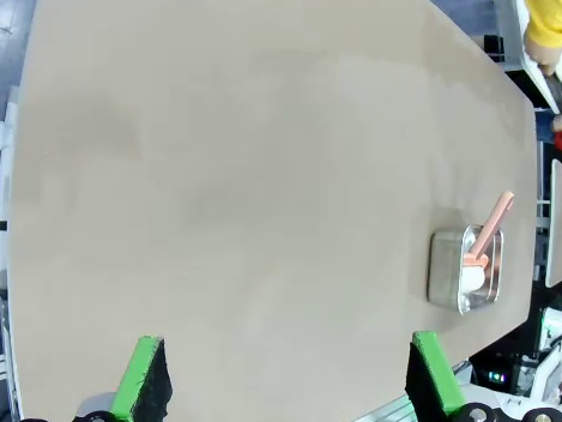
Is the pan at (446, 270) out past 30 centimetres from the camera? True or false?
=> True
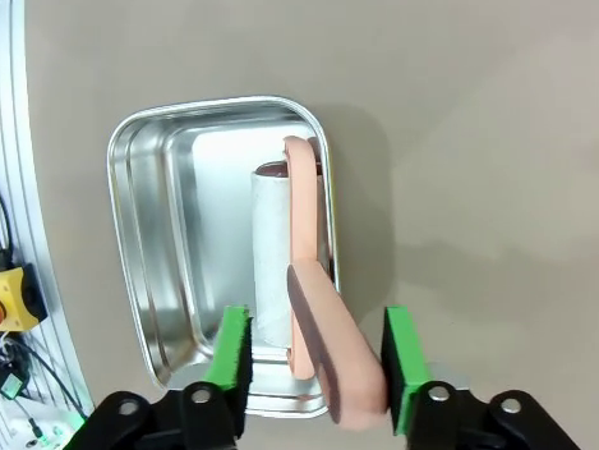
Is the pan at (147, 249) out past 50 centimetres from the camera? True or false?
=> False
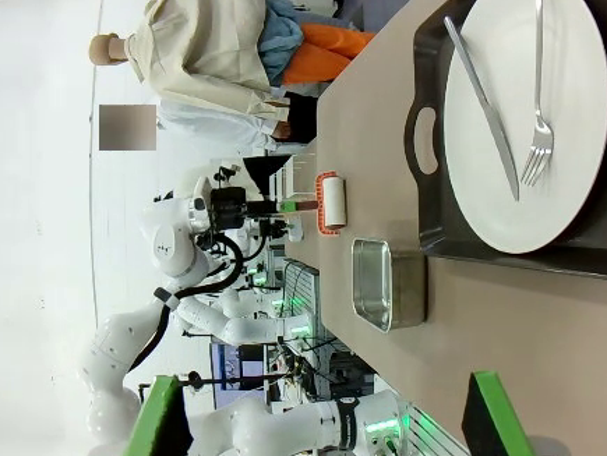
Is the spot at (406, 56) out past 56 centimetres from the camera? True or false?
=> True
